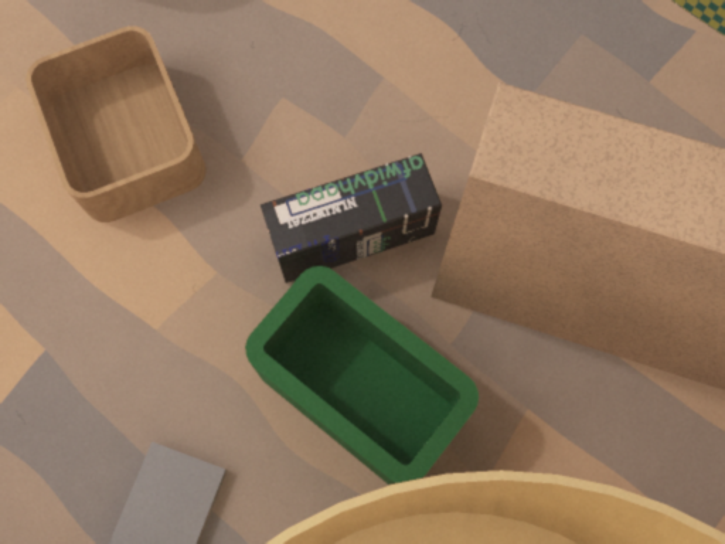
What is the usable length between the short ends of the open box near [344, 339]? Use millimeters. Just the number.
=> 75
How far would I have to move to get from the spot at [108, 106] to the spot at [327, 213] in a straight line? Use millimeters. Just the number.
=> 135
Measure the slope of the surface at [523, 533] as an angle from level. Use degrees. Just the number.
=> 0
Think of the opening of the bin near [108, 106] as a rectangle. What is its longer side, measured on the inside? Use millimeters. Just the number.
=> 69
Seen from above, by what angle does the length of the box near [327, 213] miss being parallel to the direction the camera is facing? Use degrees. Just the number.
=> 71
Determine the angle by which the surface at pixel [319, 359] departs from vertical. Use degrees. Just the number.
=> 90
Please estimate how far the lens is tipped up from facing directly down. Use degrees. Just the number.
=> 16
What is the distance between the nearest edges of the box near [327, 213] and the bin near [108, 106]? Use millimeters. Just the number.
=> 42
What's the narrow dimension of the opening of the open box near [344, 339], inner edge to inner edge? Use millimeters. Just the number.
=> 37
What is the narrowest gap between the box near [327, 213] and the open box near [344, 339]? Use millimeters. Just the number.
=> 9
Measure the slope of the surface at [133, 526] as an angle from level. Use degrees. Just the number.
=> 0
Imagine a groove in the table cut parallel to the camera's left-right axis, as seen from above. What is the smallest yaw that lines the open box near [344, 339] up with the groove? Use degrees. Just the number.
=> 39
